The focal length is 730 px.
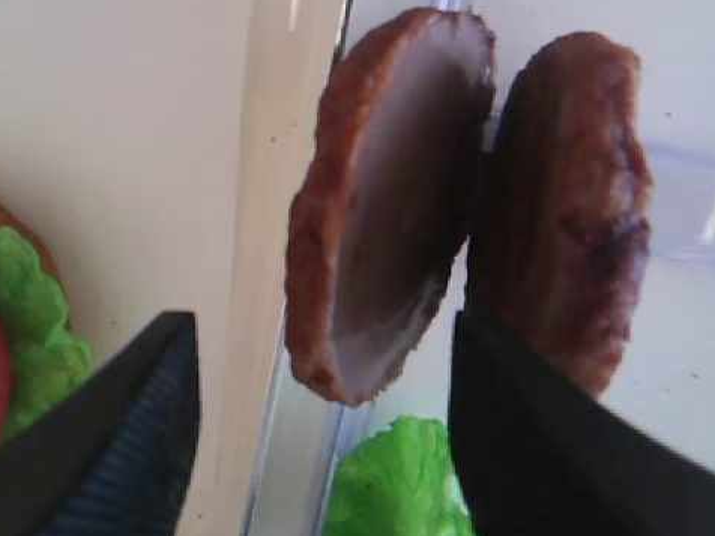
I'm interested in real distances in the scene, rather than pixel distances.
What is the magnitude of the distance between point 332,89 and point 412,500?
146 millimetres

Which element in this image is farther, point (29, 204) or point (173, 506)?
point (29, 204)

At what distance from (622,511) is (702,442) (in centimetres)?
20.8

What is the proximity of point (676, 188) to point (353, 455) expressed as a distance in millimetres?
129

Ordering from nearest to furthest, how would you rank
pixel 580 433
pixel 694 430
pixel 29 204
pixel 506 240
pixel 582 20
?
pixel 580 433
pixel 506 240
pixel 582 20
pixel 29 204
pixel 694 430

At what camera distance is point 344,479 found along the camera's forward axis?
0.249 metres

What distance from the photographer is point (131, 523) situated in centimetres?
8.7

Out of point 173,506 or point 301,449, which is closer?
point 173,506

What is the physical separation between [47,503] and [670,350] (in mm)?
212

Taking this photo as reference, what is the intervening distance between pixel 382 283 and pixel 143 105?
0.321ft

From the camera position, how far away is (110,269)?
230mm

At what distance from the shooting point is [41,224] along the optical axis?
8.84 inches

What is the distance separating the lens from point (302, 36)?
20.0 cm

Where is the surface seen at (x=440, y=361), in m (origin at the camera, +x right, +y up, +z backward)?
(0.027, -0.030, -0.242)

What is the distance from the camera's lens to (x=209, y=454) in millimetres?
259

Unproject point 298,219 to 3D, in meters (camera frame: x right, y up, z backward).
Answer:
(-0.011, 0.009, -0.137)

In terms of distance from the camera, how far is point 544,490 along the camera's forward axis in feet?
0.268

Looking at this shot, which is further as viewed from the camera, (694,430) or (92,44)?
(694,430)

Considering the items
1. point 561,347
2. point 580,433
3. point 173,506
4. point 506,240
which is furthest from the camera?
point 506,240

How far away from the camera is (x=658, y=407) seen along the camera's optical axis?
9.73 inches

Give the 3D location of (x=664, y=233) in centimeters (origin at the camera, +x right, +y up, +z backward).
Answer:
(9.0, 1.0, -22.1)

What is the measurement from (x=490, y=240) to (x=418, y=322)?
2.8 centimetres

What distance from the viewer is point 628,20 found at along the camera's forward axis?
0.197m
